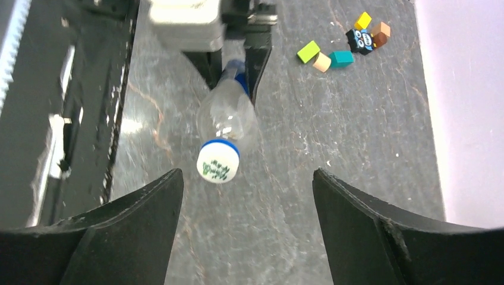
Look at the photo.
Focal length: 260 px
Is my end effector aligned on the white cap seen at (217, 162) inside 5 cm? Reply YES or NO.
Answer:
YES
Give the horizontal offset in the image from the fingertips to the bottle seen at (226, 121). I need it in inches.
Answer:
Left by 0.7 in
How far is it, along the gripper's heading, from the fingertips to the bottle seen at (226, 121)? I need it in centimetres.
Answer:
6.9 cm
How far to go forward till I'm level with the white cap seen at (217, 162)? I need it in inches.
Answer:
0.9 in
